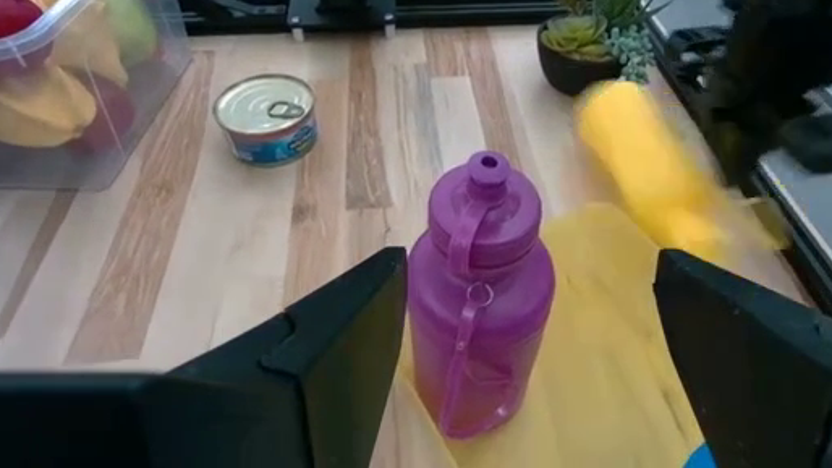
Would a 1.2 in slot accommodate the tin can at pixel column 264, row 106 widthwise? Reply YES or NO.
NO.
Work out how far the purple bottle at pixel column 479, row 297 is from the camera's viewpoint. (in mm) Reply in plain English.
The purple bottle at pixel column 479, row 297 is at a depth of 225 mm.
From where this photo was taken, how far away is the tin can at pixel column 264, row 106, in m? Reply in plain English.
The tin can at pixel column 264, row 106 lies at roughly 0.471 m from the camera.
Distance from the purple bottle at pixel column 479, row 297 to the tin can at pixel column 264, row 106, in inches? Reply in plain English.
The purple bottle at pixel column 479, row 297 lies at a distance from the tin can at pixel column 264, row 106 of about 13.2 in.
